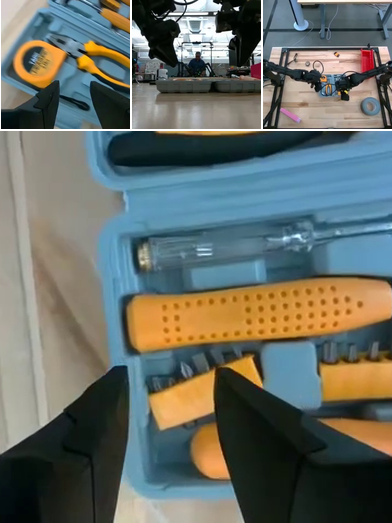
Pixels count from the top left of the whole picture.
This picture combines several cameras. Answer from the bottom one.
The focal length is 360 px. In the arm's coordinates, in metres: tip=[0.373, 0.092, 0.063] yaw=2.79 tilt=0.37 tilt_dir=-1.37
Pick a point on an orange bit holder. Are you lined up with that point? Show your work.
Orange bit holder: at (198, 398)
Spot straight below the gripper: (195, 365)
Error right in the image ≈ 0.002 m
Error up in the image ≈ -0.013 m
Image right, in the arm's axes = (cos(yaw), sin(yaw)) = (cos(2.79), sin(2.79)) = (-0.939, 0.344)
Image up, in the arm's axes = (-sin(yaw), cos(yaw)) = (-0.344, -0.939)
Move = error right * image right + error up * image up = 0.002 * (-0.939, 0.344) + (-0.013) * (-0.344, -0.939) = (0.003, 0.013) m
Goal = tip + move = (0.373, 0.092) + (0.003, 0.013) = (0.376, 0.105) m
Distance to move = sqrt(0.003^2 + 0.013^2) = 0.013 m
Lined up (within 0.02 m)? 0.013 < 0.02, so yes
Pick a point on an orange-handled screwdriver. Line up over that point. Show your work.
Orange-handled screwdriver: at (258, 313)
Spot straight below the gripper: (195, 365)
Error right in the image ≈ 0.025 m
Error up in the image ≈ 0.022 m
Image right, in the arm's axes = (cos(yaw), sin(yaw)) = (cos(2.79), sin(2.79)) = (-0.939, 0.344)
Image up, in the arm's axes = (-sin(yaw), cos(yaw)) = (-0.344, -0.939)
Move = error right * image right + error up * image up = 0.025 * (-0.939, 0.344) + 0.022 * (-0.344, -0.939) = (-0.031, -0.012) m
Goal = tip + move = (0.373, 0.092) + (-0.031, -0.012) = (0.342, 0.080) m
Distance to move = sqrt((-0.031)^2 + (-0.012)^2) = 0.033 m
Lined up before moving (within 0.02 m)? 0.033 >= 0.02, so no
